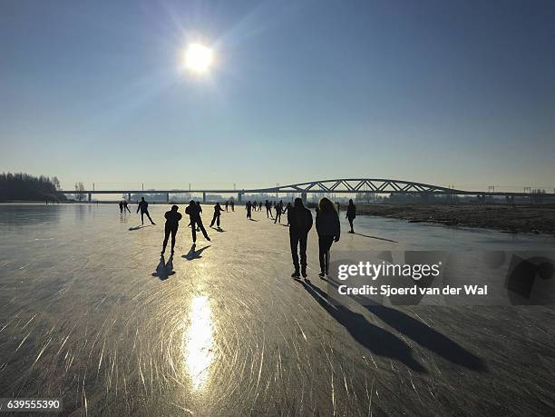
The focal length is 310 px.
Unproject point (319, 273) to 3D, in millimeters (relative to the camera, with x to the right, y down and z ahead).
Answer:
(1005, 1535, 7496)

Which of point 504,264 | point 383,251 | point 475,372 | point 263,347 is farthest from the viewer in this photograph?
point 383,251

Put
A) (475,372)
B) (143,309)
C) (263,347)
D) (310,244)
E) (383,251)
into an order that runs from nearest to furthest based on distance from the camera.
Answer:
(475,372) → (263,347) → (143,309) → (383,251) → (310,244)

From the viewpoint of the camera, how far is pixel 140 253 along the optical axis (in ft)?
33.0

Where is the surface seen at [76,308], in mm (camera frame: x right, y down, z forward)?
(-3108, 1544, 4867)

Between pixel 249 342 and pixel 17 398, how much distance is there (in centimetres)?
214

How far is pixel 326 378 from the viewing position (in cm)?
295

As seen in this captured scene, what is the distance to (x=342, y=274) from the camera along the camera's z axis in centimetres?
748

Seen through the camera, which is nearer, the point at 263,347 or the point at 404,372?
the point at 404,372

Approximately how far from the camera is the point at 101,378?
2.95 m

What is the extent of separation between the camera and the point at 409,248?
35.6 feet

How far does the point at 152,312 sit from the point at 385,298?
3864mm

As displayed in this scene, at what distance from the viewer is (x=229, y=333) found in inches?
155

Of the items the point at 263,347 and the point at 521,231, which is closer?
the point at 263,347

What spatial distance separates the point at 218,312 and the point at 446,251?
8.32 meters

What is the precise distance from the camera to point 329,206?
23.3 feet

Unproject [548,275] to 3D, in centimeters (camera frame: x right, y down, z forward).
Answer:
(599, 148, 696)

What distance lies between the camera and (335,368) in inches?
123

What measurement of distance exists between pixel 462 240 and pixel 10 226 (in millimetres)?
23885

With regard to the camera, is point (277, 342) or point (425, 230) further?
point (425, 230)

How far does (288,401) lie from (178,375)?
3.62 feet

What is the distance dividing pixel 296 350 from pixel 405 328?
1.60 m

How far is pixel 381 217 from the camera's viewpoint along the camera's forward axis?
3575 cm
